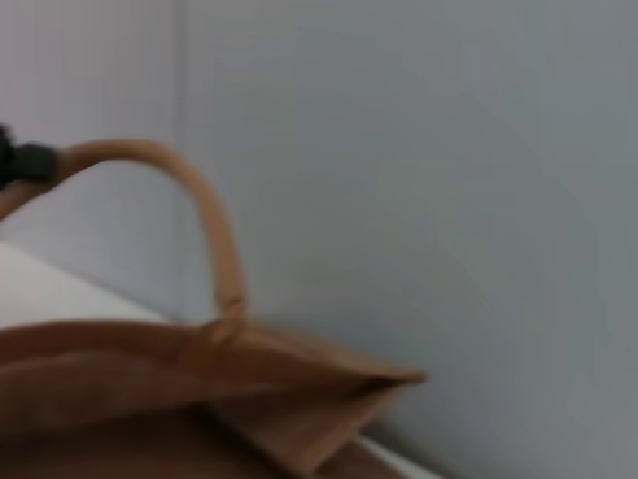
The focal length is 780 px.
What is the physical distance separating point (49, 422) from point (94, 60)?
1.146ft

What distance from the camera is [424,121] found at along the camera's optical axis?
458 mm

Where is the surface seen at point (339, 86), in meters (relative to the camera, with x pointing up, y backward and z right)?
(0.098, -0.501, 0.013)

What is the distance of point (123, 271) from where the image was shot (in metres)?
0.72

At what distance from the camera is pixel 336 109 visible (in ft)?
1.66

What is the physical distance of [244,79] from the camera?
1.852 feet

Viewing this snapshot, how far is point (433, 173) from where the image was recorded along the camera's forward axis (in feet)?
1.50

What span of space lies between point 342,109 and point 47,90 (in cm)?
39.4

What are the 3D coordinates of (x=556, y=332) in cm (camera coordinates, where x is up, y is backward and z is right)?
(-4.9, -42.1, 12.6)

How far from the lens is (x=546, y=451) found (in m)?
0.44

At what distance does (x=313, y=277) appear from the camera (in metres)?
0.55

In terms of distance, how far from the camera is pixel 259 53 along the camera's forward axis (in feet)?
1.80

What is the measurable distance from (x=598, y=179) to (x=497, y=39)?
3.60 inches

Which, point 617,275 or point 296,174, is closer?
point 617,275

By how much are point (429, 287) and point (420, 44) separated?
14.3cm

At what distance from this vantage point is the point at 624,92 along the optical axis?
0.38 metres

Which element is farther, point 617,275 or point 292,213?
point 292,213

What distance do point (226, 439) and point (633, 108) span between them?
0.30 meters

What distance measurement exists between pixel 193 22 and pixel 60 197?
277 millimetres

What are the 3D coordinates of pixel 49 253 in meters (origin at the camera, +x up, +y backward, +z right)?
(-0.015, -0.813, -0.279)
